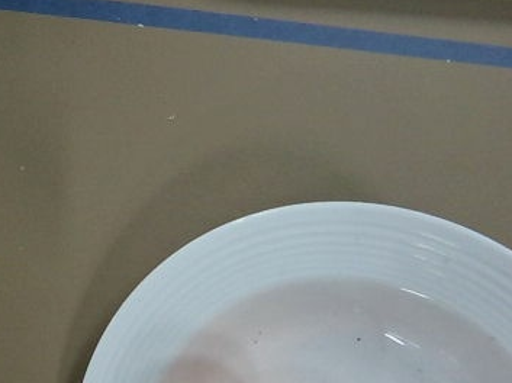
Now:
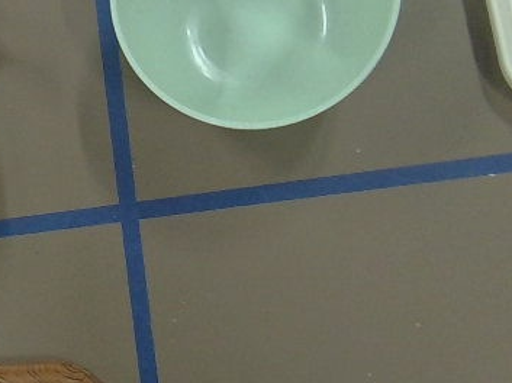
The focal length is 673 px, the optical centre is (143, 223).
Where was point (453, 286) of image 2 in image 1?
[70, 136]
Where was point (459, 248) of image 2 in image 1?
[86, 97]
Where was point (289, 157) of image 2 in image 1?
out of view
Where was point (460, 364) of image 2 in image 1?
[56, 221]
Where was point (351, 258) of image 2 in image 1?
out of view
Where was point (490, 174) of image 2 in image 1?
[140, 25]
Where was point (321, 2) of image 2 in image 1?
out of view
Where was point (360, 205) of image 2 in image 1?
out of view
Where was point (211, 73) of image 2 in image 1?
out of view
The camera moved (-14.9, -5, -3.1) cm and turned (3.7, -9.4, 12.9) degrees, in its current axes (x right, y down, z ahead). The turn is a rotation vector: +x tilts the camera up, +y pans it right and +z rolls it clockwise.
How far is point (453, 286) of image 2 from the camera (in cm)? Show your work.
Same point in image 1: (70, 136)
Lens distortion: small
Without the rotation = (70, 136) rotated by (-3.7, 9.4, -12.9) degrees = (167, 186)
Shift in x = 167 - 453 = -286 px
Pixels from centre = 167 - 143 = 24 px
Depth = (focal length * move right - pixels from centre * move ahead) / shift = (673 * (-14.9) - 24 * (-3.1)) / (-286) = (-10027.7 - (-74.4)) / (-286) = -9953.3 / (-286) = 34.8 cm
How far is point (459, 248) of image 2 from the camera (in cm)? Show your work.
Same point in image 1: (86, 97)
Lens distortion: small
Without the rotation = (86, 97) rotated by (-3.7, 9.4, -12.9) degrees = (174, 145)
Shift in x = 174 - 459 = -285 px
Pixels from centre = 174 - 143 = 31 px
Depth = (focal length * move right - pixels from centre * move ahead) / shift = (673 * (-14.9) - 31 * (-3.1)) / (-285) = (-10027.7 - (-96.1)) / (-285) = -9931.6 / (-285) = 34.8 cm
